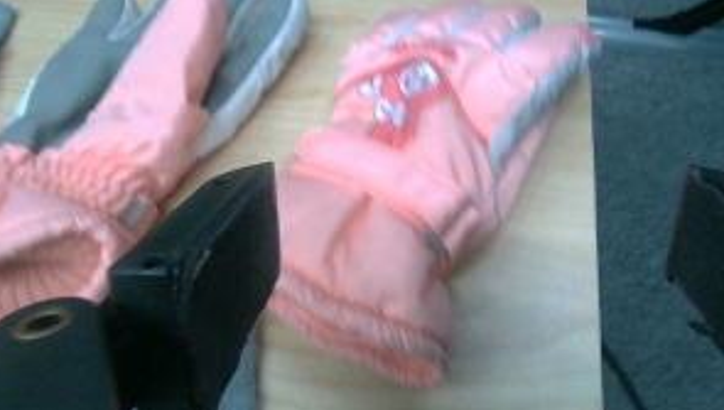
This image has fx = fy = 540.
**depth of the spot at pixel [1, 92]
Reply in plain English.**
Somewhere near 299 mm.

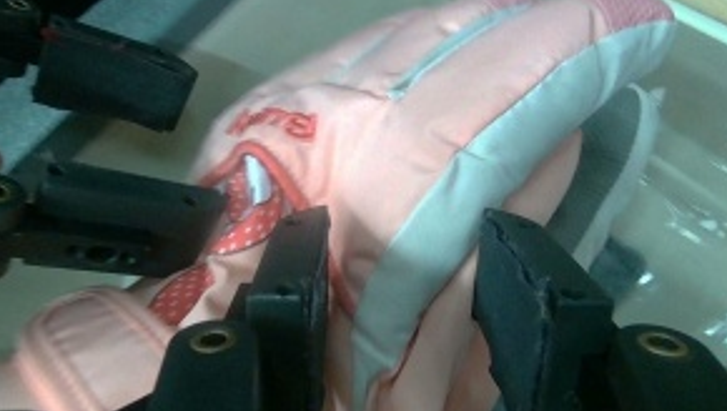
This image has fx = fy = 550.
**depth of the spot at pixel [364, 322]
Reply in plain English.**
Somewhere near 94 mm.

